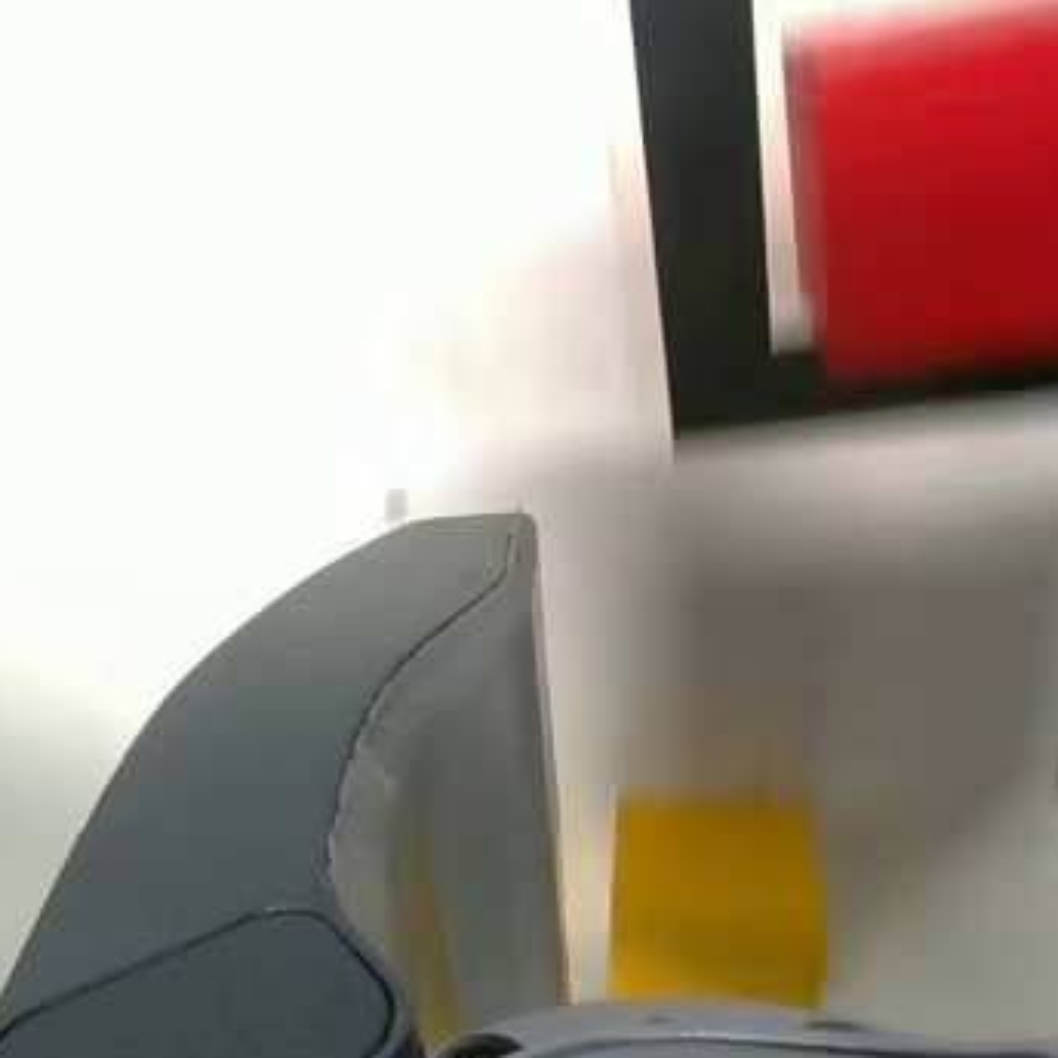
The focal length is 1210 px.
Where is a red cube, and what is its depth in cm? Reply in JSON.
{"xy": [967, 130], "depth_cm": 15.5}
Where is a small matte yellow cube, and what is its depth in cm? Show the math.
Pixel: (721, 899)
Opposite edges: (612, 892), (824, 904)
Span in pixels = sqrt((824 - 612)^2 + (904 - 892)^2) = 212 px
Physical span ≈ 4.1 cm
Depth = focal length * physical span / span in pixels = 1210 * 4.1 / 212 = 23.4 cm
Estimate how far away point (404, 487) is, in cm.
22.3
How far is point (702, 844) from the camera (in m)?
0.245
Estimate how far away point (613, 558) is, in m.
0.227
